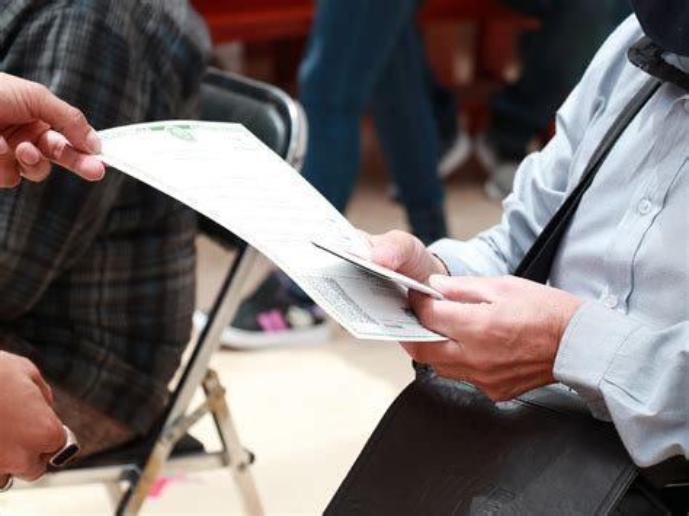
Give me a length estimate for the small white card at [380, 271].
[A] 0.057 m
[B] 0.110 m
[B] 0.110 m
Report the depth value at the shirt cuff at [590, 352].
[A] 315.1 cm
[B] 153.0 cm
[B] 153.0 cm
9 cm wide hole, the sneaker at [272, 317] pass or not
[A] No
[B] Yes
[A] No
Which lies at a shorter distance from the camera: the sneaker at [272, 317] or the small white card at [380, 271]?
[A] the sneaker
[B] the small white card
[B] the small white card
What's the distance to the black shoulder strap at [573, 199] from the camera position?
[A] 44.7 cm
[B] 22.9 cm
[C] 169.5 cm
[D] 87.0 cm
[C] 169.5 cm
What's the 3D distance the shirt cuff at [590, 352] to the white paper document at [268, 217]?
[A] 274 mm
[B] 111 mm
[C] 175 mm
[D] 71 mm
[A] 274 mm
